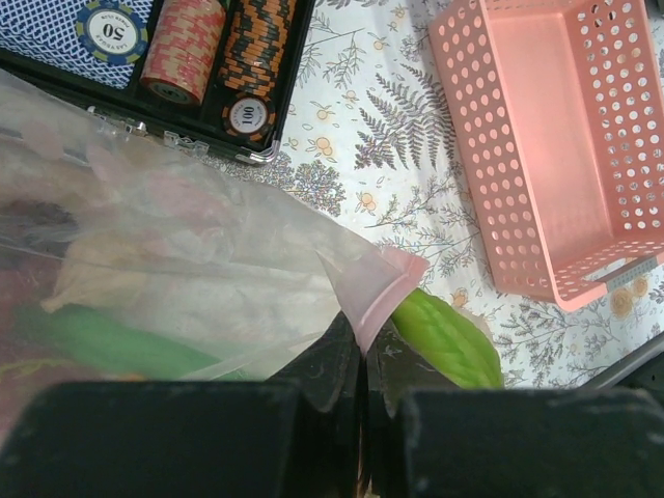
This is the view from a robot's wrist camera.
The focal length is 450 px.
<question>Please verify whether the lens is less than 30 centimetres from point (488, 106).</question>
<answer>No.</answer>
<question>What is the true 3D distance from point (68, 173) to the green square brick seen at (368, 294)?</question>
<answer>I don't see a green square brick.</answer>
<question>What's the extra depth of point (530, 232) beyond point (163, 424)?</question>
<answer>33.0 centimetres.</answer>
